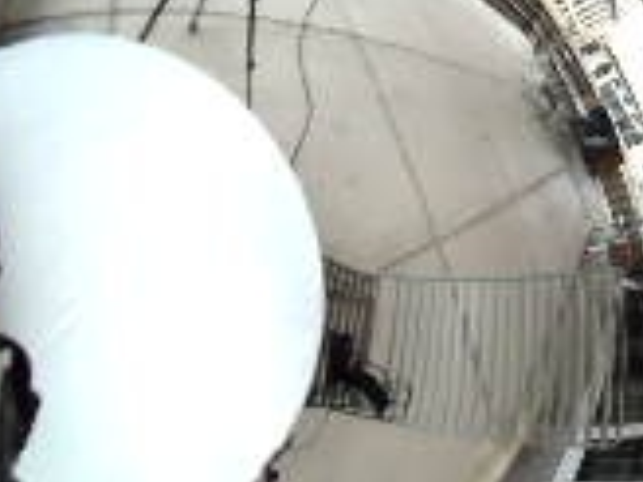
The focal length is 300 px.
Q: What's the depth of the surface at (225, 174) in this frame? [m] Round it.
A: ~0.5 m.
Q: Is the surface at (441, 209) out past 1 m from the camera?
A: Yes.
Q: What's the distance to the surface at (390, 127) from the camera position? [m] Round it.
A: ~1.9 m.
Q: Which object, the surface at (429, 60) or the surface at (362, 92), has more distance to the camera?
A: The surface at (429, 60).
Q: depth from camera for the surface at (331, 468)
[m] Round it.
A: ~1.2 m.
Q: what is distance of the surface at (362, 33) to the camera
[m] Round it.
A: ~2.0 m.
